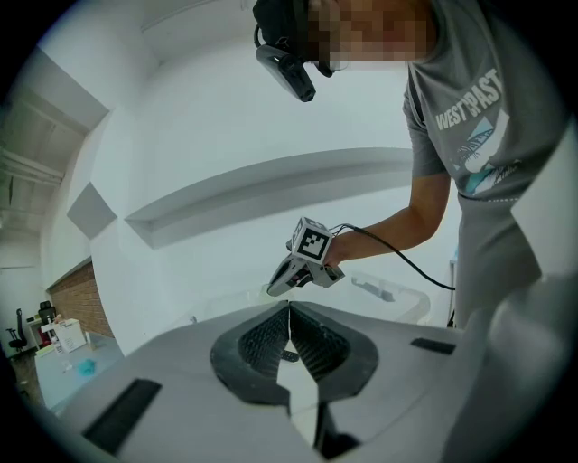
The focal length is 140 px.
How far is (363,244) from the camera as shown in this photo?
291 mm

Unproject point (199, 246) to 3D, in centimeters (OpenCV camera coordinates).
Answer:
(-39.5, 6.7, 53.1)

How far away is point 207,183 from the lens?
16.79 inches

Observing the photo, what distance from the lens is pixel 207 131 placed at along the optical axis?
0.394 metres

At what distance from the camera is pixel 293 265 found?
30.6 cm

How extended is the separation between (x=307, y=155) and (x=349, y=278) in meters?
0.524

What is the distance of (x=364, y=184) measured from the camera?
21.76 inches

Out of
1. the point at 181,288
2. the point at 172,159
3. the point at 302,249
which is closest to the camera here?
the point at 302,249

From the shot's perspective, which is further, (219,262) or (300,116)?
(219,262)

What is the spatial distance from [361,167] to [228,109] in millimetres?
610

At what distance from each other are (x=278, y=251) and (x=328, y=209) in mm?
269

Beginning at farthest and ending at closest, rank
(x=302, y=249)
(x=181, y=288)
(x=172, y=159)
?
(x=181, y=288), (x=172, y=159), (x=302, y=249)

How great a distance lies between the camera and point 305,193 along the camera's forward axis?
0.543 metres

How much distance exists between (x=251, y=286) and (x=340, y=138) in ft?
2.181

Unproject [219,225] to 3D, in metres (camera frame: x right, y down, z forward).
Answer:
(-0.291, -0.023, 0.534)

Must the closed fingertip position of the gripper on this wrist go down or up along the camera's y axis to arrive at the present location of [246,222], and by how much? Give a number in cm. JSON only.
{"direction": "up", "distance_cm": 9.1}

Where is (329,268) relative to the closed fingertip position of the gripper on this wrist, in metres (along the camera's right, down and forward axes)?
(0.083, 0.031, 0.190)

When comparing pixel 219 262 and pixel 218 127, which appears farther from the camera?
pixel 219 262

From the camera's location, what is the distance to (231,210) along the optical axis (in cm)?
53.5

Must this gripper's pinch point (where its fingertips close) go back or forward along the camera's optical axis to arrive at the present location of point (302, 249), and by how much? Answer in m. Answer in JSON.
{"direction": "forward", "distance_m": 0.161}

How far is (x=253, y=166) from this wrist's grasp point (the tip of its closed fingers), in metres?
0.429

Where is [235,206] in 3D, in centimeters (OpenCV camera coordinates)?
(-22.4, -10.1, 53.5)

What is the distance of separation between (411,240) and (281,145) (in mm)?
459

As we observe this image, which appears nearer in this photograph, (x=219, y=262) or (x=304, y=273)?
(x=304, y=273)

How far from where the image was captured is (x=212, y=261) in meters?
0.535

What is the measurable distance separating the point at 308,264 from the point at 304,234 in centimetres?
6.7

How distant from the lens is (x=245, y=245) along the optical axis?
1.769 feet
